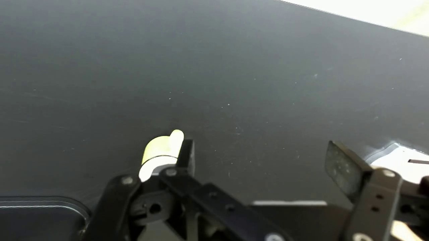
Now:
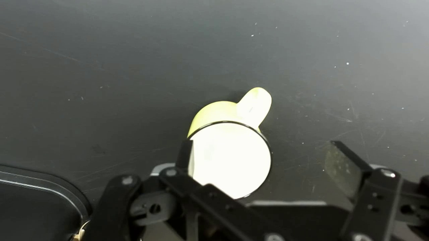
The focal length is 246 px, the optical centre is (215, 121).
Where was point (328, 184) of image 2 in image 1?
[237, 170]
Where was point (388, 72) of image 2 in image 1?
[253, 105]
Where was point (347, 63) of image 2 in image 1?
[228, 104]
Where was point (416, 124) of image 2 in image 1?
[277, 129]
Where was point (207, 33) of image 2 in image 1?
[143, 101]
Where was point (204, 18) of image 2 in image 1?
[139, 93]
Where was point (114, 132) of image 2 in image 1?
[96, 164]
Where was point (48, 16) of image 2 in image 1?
[42, 106]
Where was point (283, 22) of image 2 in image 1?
[186, 88]
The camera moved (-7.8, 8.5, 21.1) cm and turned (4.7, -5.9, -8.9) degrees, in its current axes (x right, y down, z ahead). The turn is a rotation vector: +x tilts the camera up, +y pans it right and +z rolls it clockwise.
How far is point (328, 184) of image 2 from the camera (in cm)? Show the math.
Match in image 1: (237, 170)
Lens distortion: small
Without the rotation = (237, 170) rotated by (-4.7, 5.9, 8.9) degrees = (254, 197)
Shift in x = 254 - 328 = -74 px
Pixels from centre = 254 - 215 = 39 px
Depth = (focal length * move right - pixels from centre * move ahead) / shift = (246 * (-7.8) - 39 * 21.1) / (-74) = (-1918.8 - 822.9) / (-74) = -2741.7 / (-74) = 37.0 cm
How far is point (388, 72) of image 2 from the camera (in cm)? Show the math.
Match in image 1: (253, 105)
Lens distortion: small
Without the rotation = (253, 105) rotated by (-4.7, 5.9, 8.9) degrees = (280, 133)
Shift in x = 280 - 388 = -108 px
Pixels from centre = 280 - 215 = 65 px
Depth = (focal length * move right - pixels from centre * move ahead) / shift = (246 * (-7.8) - 65 * 21.1) / (-108) = (-1918.8 - 1371.5) / (-108) = -3290.3 / (-108) = 30.5 cm
